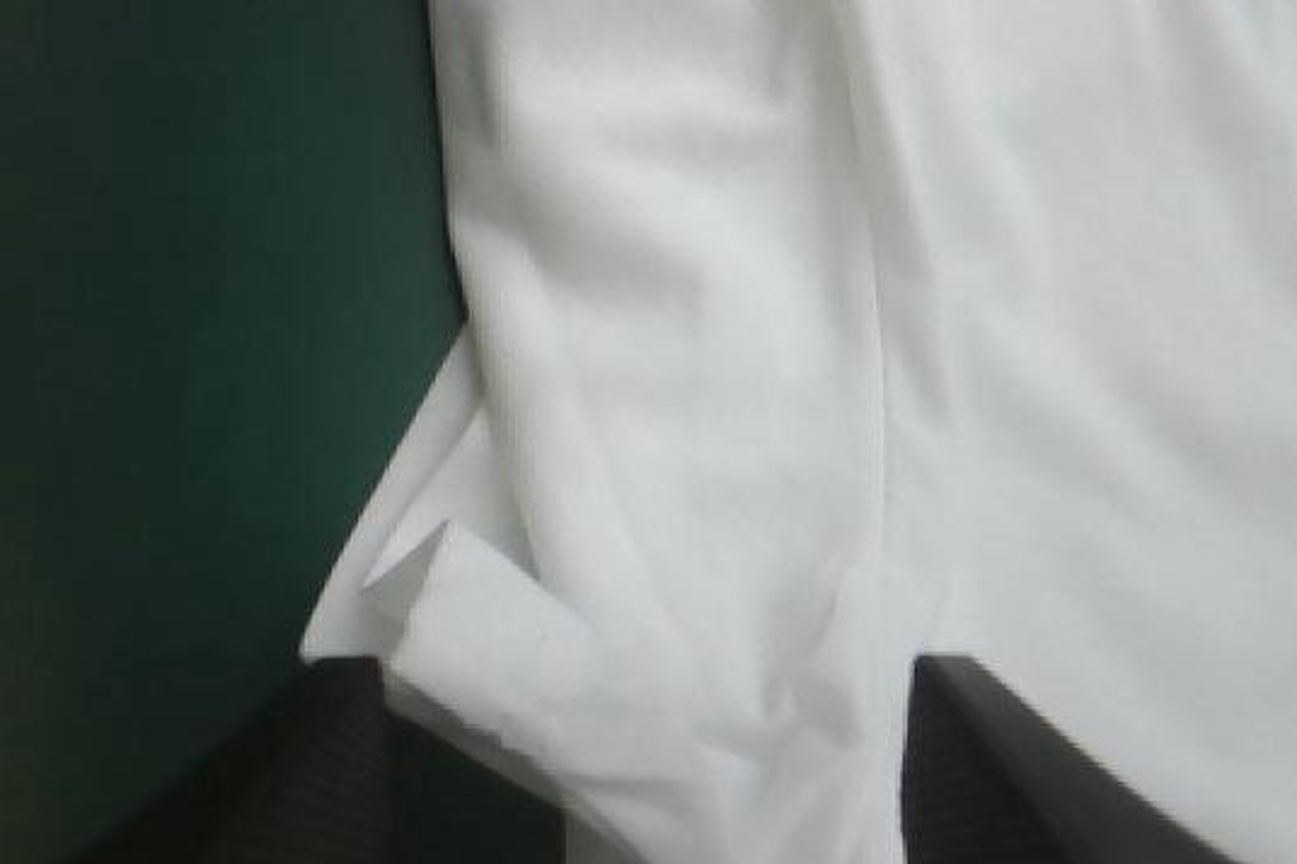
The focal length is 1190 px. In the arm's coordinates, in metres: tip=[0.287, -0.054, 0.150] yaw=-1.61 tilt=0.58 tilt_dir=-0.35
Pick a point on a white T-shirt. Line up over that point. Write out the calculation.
White T-shirt: at (947, 265)
Where the gripper would land: (605, 720)
Gap right in the picture ≈ 0.067 m
Gap up in the picture ≈ 0.074 m
Picture right, in the arm's axes = (cos(yaw), sin(yaw)) = (cos(-1.61), sin(-1.61)) = (-0.039, -0.999)
Picture up, in the arm's axes = (-sin(yaw), cos(yaw)) = (0.999, -0.039)
Move = gap right * picture right + gap up * picture up = 0.067 * (-0.039, -0.999) + 0.074 * (0.999, -0.039) = (0.071, -0.070) m
New position = tip + move = (0.287, -0.054) + (0.071, -0.070) = (0.358, -0.124) m
Length of the move = sqrt(0.071^2 + (-0.070)^2) = 0.100 m
Lined up already (within 0.02 m)? 0.100 >= 0.02, so no
